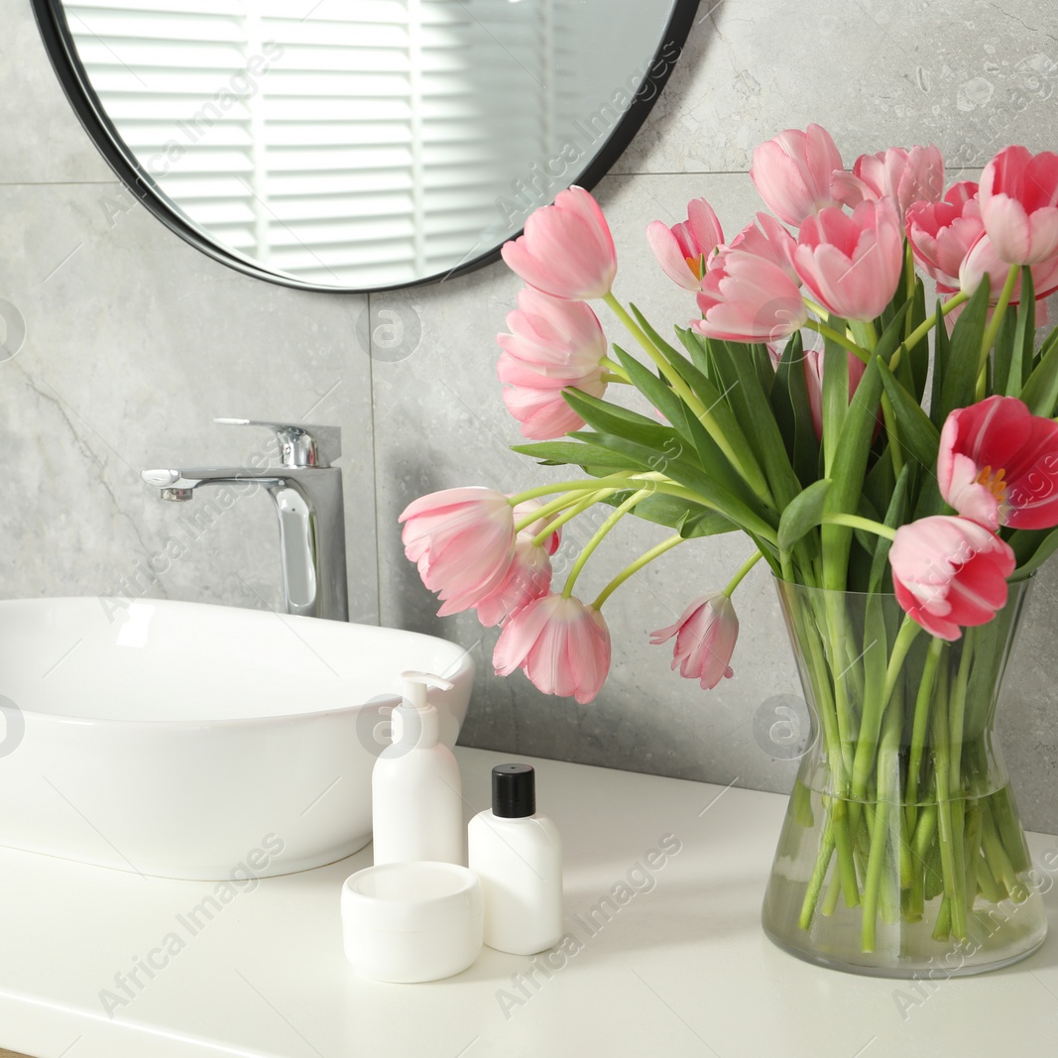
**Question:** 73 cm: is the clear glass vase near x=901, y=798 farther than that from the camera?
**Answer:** yes

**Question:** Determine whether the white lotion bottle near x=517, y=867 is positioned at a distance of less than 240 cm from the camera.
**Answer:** yes

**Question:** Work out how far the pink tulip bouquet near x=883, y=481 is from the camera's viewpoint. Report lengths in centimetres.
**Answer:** 95.2 cm

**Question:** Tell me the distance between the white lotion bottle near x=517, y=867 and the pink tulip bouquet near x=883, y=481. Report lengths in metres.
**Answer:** 0.284 m

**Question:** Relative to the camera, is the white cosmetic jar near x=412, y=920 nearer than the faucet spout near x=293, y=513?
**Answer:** yes

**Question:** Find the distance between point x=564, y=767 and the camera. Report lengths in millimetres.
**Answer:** 1329 mm

